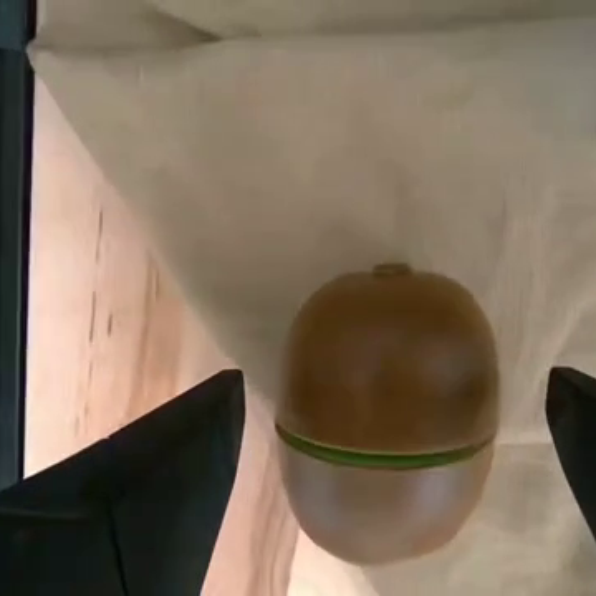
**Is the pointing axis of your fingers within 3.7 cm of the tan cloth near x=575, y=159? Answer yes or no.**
No.

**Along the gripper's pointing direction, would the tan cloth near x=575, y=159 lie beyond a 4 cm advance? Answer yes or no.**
No.

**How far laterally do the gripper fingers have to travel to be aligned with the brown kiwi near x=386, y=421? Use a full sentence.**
To line the gripper up with the brown kiwi near x=386, y=421, it needs to move 0.4 cm left.

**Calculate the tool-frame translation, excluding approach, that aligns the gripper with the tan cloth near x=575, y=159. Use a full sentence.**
The in-plane displacement from the gripper axis to the tan cloth near x=575, y=159 amounts to 3.8 cm right and 4.4 cm up.

